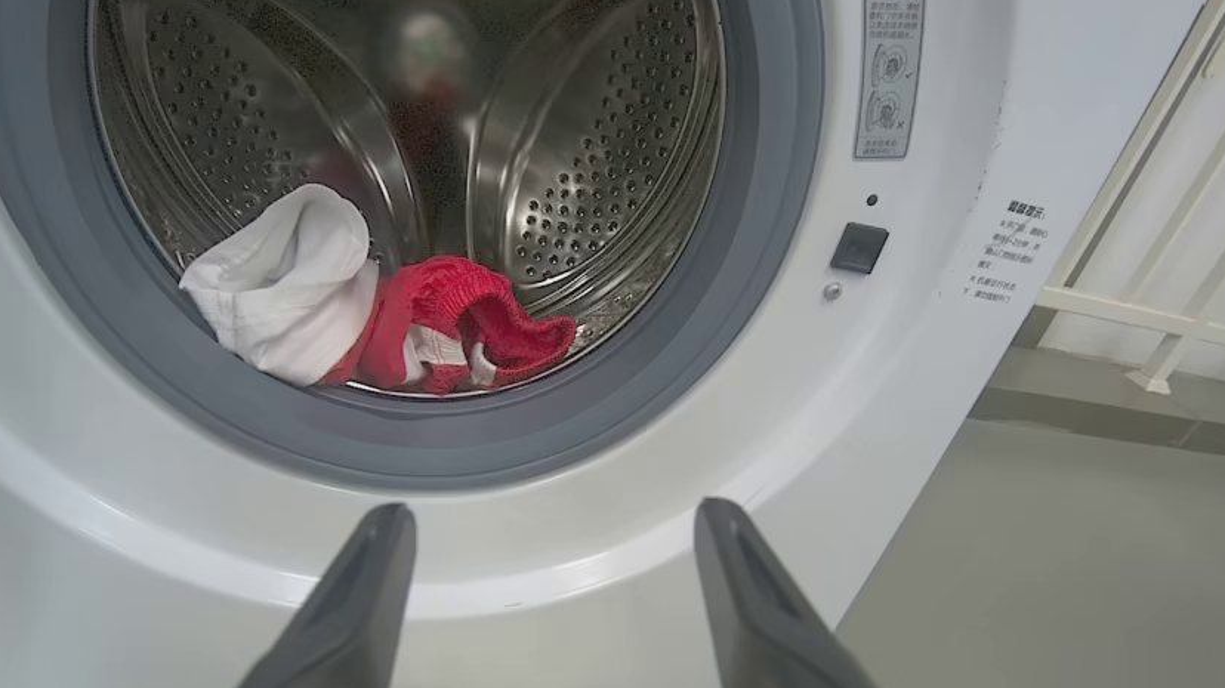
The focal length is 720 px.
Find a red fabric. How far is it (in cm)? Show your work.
Pixel: (443, 293)
Edges: (369, 323), (573, 320)
Apparent span = √((573 − 369)² + (323 − 320)²) = 204 px
True span ≈ 11.5 cm
Distance from the camera = focal length × true span ÷ apparent span = 720 × 11.5 ÷ 204 = 40.6 cm
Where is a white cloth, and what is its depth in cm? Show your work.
Pixel: (278, 286)
Edges: (222, 344), (367, 241)
Apparent span = √((367 − 222)² + (344 − 241)²) = 178 px
True span ≈ 9.3 cm
Distance from the camera = focal length × true span ÷ apparent span = 720 × 9.3 ÷ 178 = 37.6 cm
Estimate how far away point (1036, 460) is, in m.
1.168
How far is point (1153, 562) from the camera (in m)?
0.985
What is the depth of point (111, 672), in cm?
40.5
